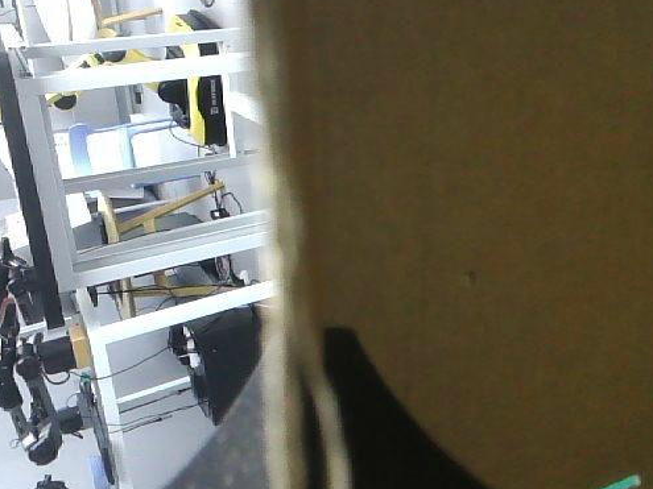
So how far away from us is the spot at pixel 65,79 in this picture? Round it.
about 1.8 m
Next: the spot at pixel 52,411 or the spot at pixel 185,41, which is closer to the camera?
the spot at pixel 52,411
What's the z-distance of the spot at pixel 342,335 from the camera? Round it.
about 0.1 m
what depth is the spot at pixel 13,82 at
Round it.
about 1.7 m
How far from the camera would you say the spot at pixel 73,361 is? Round it.
about 2.2 m
Work out how far the spot at pixel 342,335 is from the spot at pixel 52,411. Round it.
about 2.4 m
distance camera the spot at pixel 236,208
Round it.
about 3.8 m
